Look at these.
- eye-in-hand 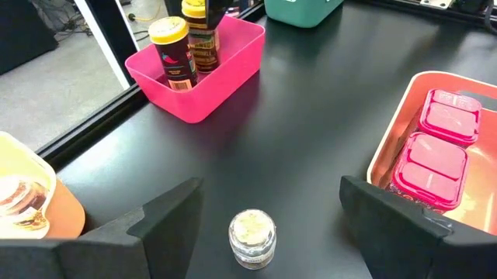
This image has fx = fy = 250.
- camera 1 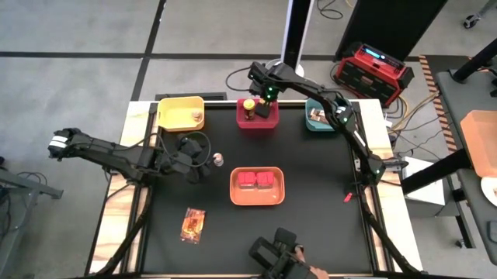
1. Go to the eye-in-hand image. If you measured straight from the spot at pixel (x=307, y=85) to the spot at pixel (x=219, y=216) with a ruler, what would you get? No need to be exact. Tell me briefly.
Estimated: 10 inches.
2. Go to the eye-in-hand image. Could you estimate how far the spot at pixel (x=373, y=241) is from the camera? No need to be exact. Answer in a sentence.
I'd estimate 3 inches.
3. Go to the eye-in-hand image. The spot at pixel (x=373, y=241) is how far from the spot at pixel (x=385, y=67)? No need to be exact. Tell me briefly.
Approximately 16 inches.
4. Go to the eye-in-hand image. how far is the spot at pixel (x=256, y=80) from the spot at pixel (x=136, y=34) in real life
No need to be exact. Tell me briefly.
About 90 inches.
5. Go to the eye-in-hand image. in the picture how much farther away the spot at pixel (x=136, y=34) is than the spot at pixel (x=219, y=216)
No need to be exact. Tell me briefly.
Approximately 78 inches.
